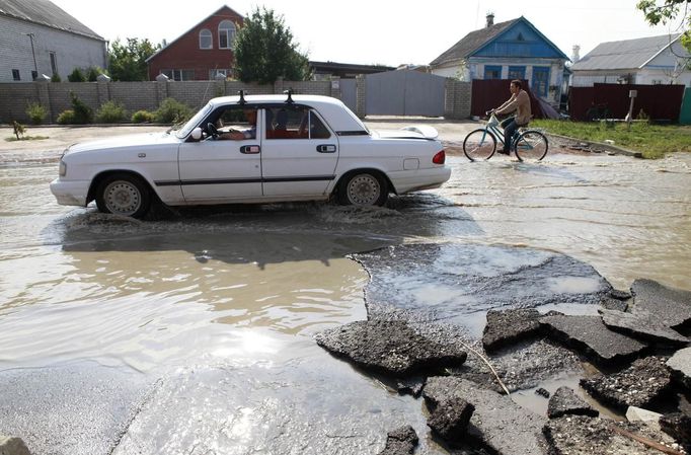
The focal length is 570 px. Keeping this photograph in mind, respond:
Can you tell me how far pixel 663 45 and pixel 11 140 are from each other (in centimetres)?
4563

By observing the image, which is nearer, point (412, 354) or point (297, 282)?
point (412, 354)

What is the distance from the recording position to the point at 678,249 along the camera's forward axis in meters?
6.45

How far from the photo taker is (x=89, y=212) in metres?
7.94

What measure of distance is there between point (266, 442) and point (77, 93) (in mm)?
29754

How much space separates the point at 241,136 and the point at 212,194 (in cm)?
84

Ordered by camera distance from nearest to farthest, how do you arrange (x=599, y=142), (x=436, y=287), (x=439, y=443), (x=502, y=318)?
(x=439, y=443) → (x=502, y=318) → (x=436, y=287) → (x=599, y=142)

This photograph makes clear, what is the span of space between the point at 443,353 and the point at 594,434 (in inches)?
44.4

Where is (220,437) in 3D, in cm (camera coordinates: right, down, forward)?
(-68, 114, 310)

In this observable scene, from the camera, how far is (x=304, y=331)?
4.37 m

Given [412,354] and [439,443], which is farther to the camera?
[412,354]

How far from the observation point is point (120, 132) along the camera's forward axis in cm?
2148

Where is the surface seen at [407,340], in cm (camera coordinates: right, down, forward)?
(43, 78, 394)

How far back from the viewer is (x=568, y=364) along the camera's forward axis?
3879mm

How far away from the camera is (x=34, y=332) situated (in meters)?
4.36

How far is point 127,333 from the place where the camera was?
14.2ft

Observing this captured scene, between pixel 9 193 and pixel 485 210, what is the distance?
7.92 metres

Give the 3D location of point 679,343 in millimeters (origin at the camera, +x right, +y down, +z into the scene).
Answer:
(2293, 793, 3912)

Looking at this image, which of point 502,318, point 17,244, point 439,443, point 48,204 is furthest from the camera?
point 48,204

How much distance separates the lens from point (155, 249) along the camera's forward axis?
6.40 m

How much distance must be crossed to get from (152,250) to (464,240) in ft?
11.8

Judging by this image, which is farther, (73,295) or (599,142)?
(599,142)

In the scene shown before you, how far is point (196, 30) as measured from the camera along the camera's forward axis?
47.2 m
